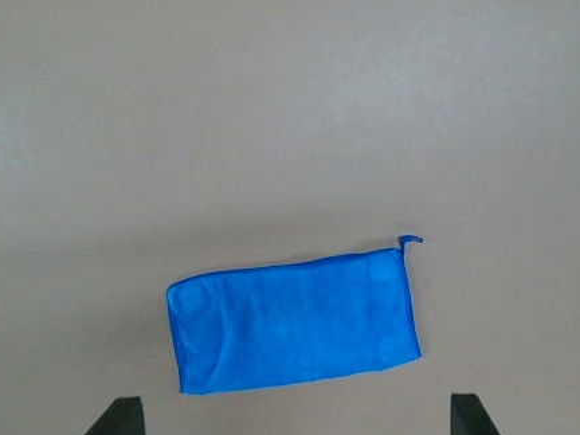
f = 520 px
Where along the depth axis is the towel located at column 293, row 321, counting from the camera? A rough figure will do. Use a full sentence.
From the viewpoint of this photo, the towel located at column 293, row 321 is 0.63 metres away.

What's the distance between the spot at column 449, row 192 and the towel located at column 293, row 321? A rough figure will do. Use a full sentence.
The distance from the spot at column 449, row 192 to the towel located at column 293, row 321 is 0.24 metres.

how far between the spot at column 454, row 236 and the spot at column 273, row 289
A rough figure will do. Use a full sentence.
The 3D distance between the spot at column 454, row 236 and the spot at column 273, row 289 comes to 0.22 metres.

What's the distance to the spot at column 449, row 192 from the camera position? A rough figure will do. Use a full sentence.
The range from the camera to the spot at column 449, row 192 is 0.59 metres.

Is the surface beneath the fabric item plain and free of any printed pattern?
Yes, the surface is plain and has no printed pattern.

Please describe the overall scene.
A folded blue cloth with a small loop at one corner lies on a plain, greyish surface. Two dark gripper tips are visible at the bottom edge of the view, one on the left and one on the right.

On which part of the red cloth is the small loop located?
The cloth is blue rather than red, and its small loop is at the upper right corner.

